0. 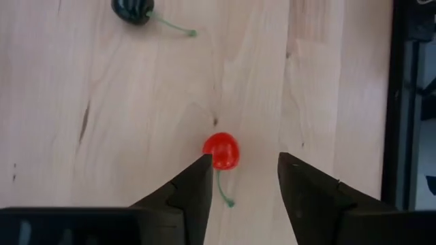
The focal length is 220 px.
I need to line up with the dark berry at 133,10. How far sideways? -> Left 6.6 centimeters.
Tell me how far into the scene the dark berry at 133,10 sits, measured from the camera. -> 14.0 centimeters.
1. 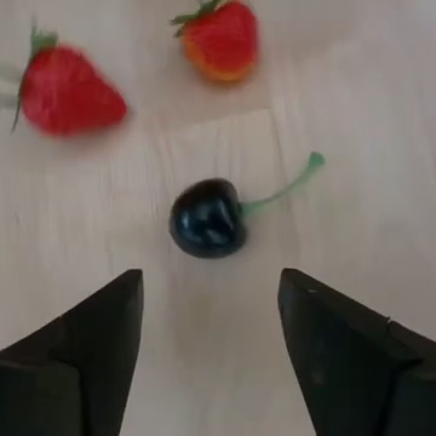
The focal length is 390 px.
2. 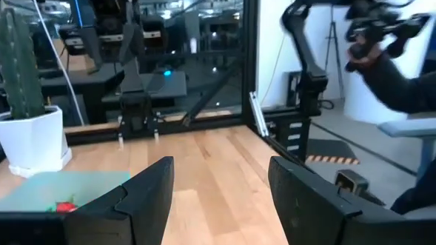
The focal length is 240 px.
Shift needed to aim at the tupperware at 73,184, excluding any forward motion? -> Left 25.1 centimeters and down 20.2 centimeters.
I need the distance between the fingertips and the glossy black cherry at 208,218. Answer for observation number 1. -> 2.7 centimeters.
